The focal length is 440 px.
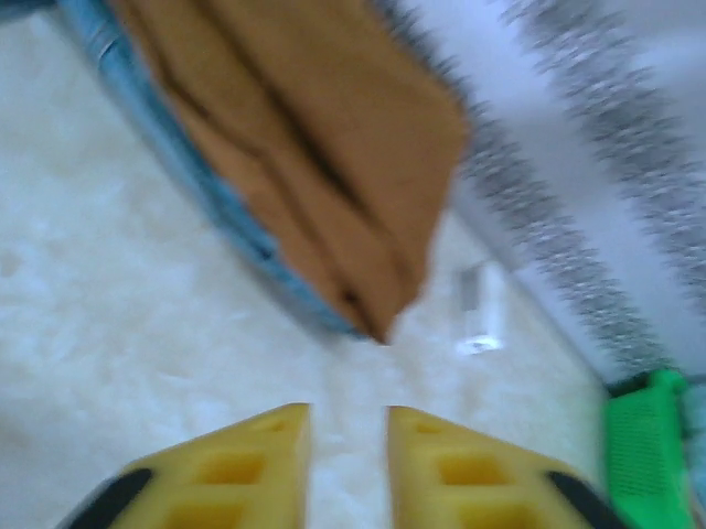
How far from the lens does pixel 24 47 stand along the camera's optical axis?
26.8cm

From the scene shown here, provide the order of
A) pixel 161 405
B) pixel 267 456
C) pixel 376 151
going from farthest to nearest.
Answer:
pixel 376 151 > pixel 161 405 > pixel 267 456

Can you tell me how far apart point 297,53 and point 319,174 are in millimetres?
88

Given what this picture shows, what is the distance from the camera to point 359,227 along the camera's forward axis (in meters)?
0.288

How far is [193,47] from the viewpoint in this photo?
0.256 metres

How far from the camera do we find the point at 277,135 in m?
0.279

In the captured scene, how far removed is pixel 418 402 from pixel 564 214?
0.989 feet

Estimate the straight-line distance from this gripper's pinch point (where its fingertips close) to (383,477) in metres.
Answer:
0.285

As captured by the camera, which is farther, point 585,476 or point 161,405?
point 585,476

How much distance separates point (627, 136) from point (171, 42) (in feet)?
1.429

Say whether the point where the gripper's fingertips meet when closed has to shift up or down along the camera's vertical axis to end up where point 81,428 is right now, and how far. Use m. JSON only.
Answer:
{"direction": "down", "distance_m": 0.049}

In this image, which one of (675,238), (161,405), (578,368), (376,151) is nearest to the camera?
(161,405)

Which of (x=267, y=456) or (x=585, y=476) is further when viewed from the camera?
(x=585, y=476)

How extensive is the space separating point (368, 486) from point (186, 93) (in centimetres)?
30.6

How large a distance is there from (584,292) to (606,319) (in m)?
0.060

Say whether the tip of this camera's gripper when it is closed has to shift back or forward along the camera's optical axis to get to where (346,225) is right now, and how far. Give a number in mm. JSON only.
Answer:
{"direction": "forward", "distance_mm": 189}

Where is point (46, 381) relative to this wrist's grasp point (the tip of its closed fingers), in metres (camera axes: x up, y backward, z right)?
(-0.024, -0.127, -0.155)

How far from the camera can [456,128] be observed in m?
0.437

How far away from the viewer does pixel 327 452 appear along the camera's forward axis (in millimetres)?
318

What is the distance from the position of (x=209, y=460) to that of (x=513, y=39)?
46.6cm

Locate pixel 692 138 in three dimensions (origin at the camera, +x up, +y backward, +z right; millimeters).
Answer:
(128, -423, 342)

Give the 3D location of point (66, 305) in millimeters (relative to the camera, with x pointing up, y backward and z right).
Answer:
(-21, -238, -155)

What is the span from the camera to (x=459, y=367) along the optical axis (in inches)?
18.03

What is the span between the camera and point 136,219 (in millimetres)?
280

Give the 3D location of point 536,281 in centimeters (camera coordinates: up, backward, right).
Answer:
(-1.9, -60.7, 26.8)

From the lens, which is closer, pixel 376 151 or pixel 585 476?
pixel 376 151

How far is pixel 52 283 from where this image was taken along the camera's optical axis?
0.237 meters
